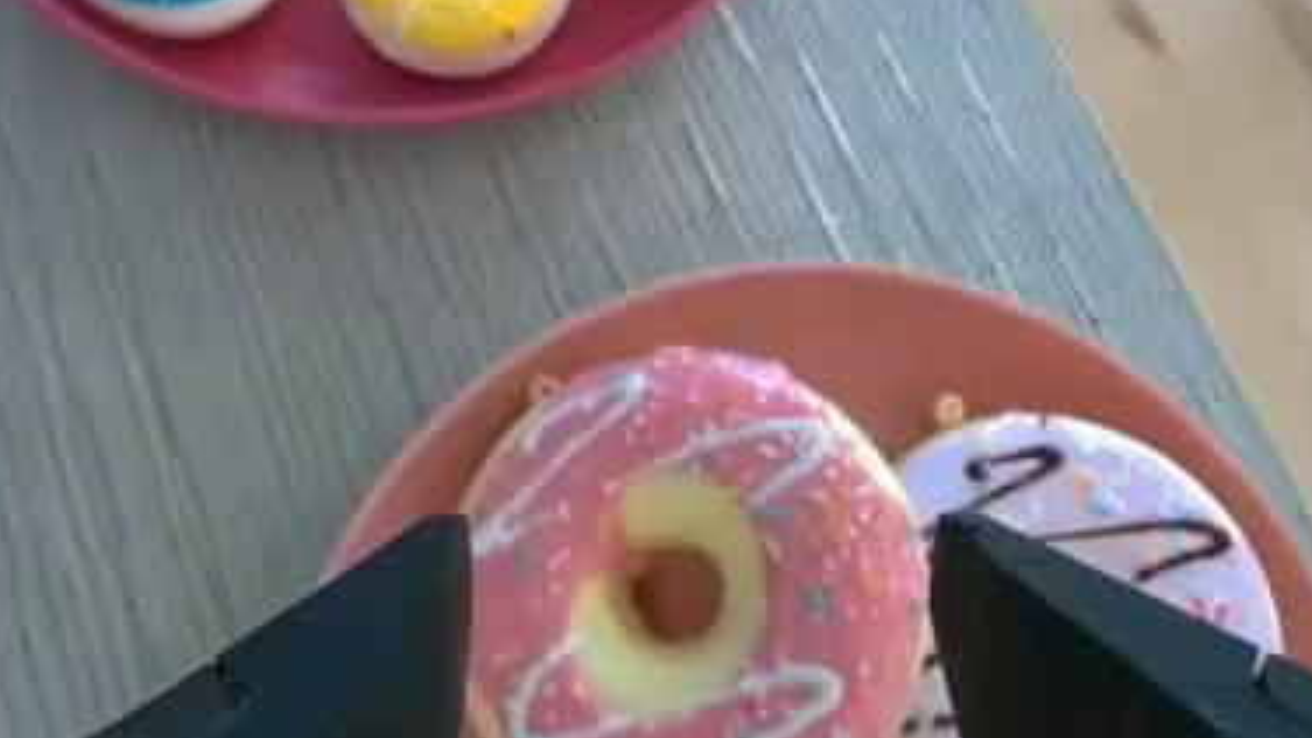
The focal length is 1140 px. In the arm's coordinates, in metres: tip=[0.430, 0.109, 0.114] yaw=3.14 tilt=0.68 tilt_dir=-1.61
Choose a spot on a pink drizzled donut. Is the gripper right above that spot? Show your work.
Pink drizzled donut: pixel (680, 599)
Where the gripper would land: (666, 659)
Offset right in the image ≈ 0.002 m
Offset up in the image ≈ 0.010 m
Image right, in the arm's axes = (cos(yaw), sin(yaw)) = (cos(3.14), sin(3.14)) = (-1.000, 0.002)
Image up, in the arm's axes = (-sin(yaw), cos(yaw)) = (-0.002, -1.000)
Move = offset right · image right + offset up · image up = 0.002 · (-1.000, 0.002) + 0.010 · (-0.002, -1.000) = (-0.002, -0.010) m
New position = tip + move = (0.430, 0.109) + (-0.002, -0.010) = (0.428, 0.099) m
Distance to move = √((-0.002)² + (-0.010)²) = 0.010 m
Lined up (within 0.02 m)? 0.010 < 0.02, so yes
